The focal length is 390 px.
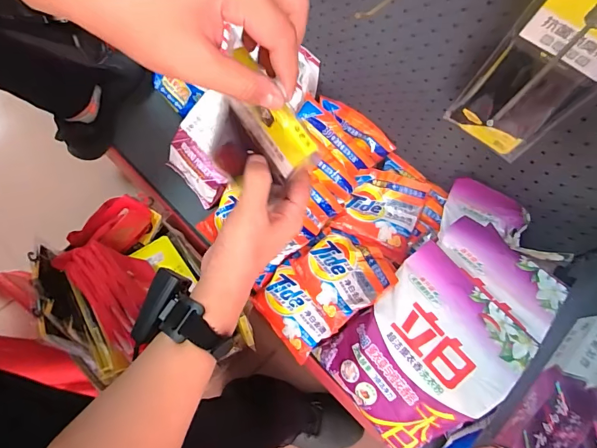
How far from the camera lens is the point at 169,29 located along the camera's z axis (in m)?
0.22

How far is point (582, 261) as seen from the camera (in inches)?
23.92

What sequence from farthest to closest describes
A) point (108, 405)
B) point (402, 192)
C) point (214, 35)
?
point (402, 192)
point (108, 405)
point (214, 35)

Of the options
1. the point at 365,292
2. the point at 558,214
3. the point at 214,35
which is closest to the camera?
the point at 214,35

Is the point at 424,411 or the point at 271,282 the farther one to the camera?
the point at 271,282

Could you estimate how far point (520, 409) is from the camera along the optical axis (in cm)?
44.3

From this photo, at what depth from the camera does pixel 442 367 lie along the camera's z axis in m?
0.63

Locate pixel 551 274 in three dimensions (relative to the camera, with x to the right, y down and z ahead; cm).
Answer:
(39.9, 7.9, 61.7)

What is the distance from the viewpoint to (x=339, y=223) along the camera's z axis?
0.75m

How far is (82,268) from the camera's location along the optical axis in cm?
63.5

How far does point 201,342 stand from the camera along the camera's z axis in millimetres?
325

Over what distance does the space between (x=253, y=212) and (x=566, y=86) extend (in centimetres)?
35.6

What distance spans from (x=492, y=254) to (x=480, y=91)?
0.933ft

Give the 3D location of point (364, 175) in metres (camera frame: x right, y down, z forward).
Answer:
(0.125, -0.092, 0.744)

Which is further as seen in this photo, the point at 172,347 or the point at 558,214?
the point at 558,214

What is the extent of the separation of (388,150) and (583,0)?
44.9cm

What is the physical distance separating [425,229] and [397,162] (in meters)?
0.15

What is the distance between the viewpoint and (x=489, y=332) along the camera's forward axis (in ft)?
2.09

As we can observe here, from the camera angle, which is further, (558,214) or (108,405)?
(558,214)

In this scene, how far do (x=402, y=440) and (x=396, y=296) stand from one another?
23.5cm

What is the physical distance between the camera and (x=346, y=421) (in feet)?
2.54

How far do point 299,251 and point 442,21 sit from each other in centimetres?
44.4

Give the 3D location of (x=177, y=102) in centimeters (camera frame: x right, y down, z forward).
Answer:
(-27.2, -27.3, 88.2)
